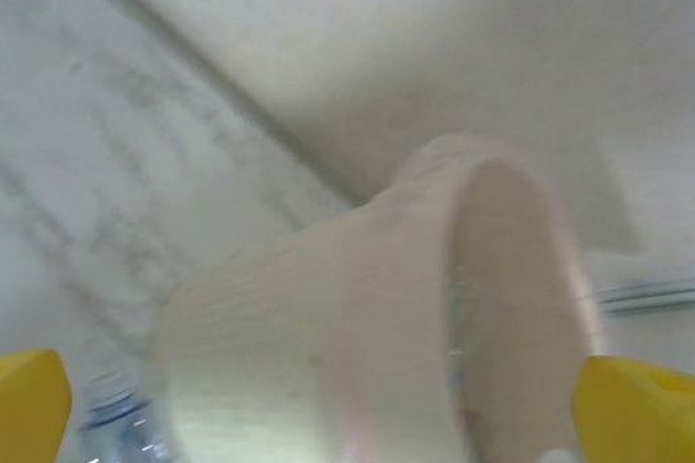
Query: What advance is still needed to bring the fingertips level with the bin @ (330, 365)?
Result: Something like 5.4 inches.
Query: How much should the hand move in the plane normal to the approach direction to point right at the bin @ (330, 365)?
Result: It's 0.2 inches to the right and 5.3 inches down in the gripper's frame.
